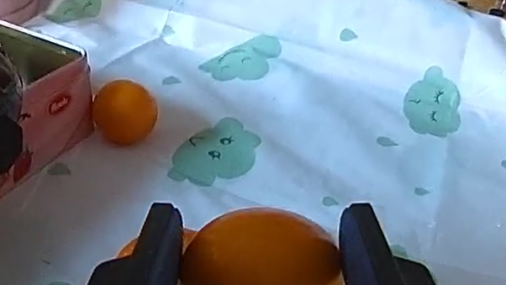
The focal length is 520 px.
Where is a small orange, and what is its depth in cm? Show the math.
Pixel: (123, 107)
Edge pixels: (100, 88), (147, 135)
Span in the image = √((147 − 100)² + (135 − 88)²) = 66 px
Physical span ≈ 3.8 cm
Depth = focal length × physical span ÷ span in the image = 520 × 3.8 ÷ 66 = 29.9 cm
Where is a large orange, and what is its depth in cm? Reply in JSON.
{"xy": [258, 270], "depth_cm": 10.8}
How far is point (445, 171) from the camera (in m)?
0.29
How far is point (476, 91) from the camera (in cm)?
35.9
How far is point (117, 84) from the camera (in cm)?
28.7
